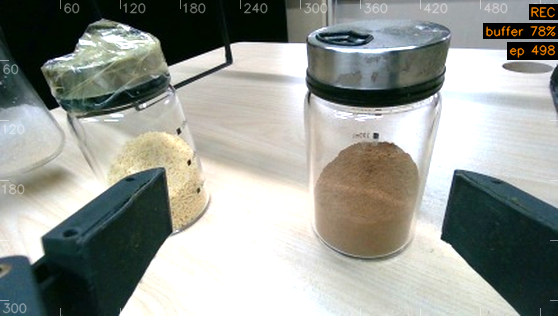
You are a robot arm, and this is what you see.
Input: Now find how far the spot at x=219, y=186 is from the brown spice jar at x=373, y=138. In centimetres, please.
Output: The distance separating the brown spice jar at x=373, y=138 and the spot at x=219, y=186 is roughly 13.9 centimeters.
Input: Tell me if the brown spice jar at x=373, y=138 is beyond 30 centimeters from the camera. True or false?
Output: false
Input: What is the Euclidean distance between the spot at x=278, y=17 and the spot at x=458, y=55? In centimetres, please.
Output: Taking depth into account, the spot at x=278, y=17 and the spot at x=458, y=55 are 107.3 centimeters apart.
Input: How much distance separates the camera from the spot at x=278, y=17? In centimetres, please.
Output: The picture puts the spot at x=278, y=17 at a depth of 133.1 centimeters.
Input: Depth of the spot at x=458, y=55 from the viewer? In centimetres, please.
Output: From the viewpoint of this photo, the spot at x=458, y=55 is 42.2 centimeters away.
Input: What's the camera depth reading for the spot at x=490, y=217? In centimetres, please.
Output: The picture puts the spot at x=490, y=217 at a depth of 6.6 centimeters.
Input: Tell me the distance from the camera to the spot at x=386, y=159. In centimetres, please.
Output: The distance between the camera and the spot at x=386, y=159 comes out to 11.6 centimeters.
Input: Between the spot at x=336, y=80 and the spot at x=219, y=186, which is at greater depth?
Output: Between the spot at x=336, y=80 and the spot at x=219, y=186, the more distant from the lens is the spot at x=219, y=186.
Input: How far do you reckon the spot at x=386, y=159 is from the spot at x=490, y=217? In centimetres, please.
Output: The spot at x=386, y=159 and the spot at x=490, y=217 are 5.1 centimeters apart.
